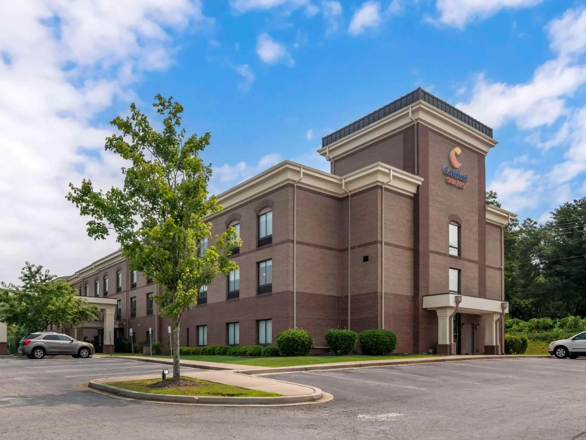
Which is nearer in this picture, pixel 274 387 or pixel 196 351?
pixel 274 387

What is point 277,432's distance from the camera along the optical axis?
9.41 m

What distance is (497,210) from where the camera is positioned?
39679 mm

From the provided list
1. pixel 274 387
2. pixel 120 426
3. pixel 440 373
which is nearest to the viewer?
pixel 120 426

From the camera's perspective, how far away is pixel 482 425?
32.7ft

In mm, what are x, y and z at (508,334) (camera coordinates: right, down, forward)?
(14619, 7773, 38086)

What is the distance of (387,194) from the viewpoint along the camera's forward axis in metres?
31.8

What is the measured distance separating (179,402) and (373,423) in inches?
197

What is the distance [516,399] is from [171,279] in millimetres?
9676

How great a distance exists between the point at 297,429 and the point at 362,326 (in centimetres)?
2228

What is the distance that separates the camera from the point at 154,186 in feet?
52.8

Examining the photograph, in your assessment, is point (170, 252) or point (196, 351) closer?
point (170, 252)

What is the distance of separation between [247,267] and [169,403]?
882 inches

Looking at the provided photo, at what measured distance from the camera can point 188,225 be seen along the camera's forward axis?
1645 cm

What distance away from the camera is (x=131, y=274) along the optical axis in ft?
179

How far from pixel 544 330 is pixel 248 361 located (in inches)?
1271

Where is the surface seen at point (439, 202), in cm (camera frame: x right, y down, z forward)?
(897, -108, 3444)

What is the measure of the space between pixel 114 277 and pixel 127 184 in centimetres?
4565

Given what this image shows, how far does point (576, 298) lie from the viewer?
56.5m

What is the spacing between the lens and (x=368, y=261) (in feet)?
104

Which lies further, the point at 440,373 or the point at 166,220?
the point at 440,373

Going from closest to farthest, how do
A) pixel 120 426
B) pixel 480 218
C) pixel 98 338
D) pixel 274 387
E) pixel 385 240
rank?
pixel 120 426
pixel 274 387
pixel 385 240
pixel 480 218
pixel 98 338

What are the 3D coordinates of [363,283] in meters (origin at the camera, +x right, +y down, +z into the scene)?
(4.02, 3.59, 31.76)
